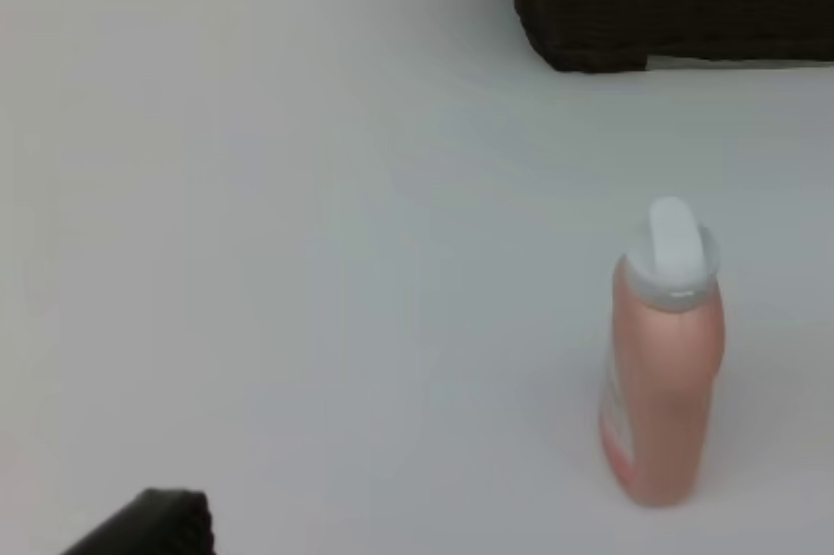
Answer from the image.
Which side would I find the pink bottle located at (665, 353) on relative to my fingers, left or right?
Right, that's it.
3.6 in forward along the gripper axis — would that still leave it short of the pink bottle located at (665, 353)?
Yes.
